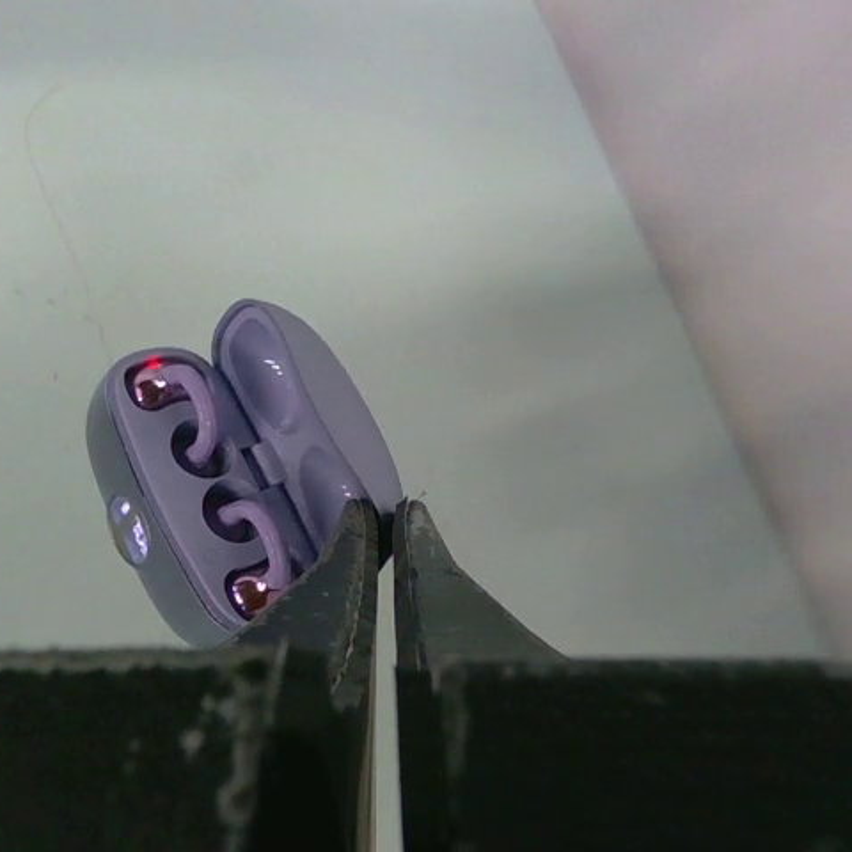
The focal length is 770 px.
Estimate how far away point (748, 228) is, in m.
0.499
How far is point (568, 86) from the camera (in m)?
0.587
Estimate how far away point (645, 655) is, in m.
0.446
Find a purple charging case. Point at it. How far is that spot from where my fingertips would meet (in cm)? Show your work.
Where the fingertips would meet: at (388, 517), depth ≈ 14.9 cm
Purple charging case: at (304, 453), depth ≈ 14.9 cm
Forward = object depth - fingertip depth = 14.9 - 14.9 = 0.0 cm
Right of the fingertips ≈ -1.6 cm
Down from the fingertips ≈ -1.2 cm
Straight-line distance = sqrt(forward^2 + right^2 + down^2) = sqrt(0.0^2 + (-1.6)^2 + (-1.2)^2) = 2.0 cm
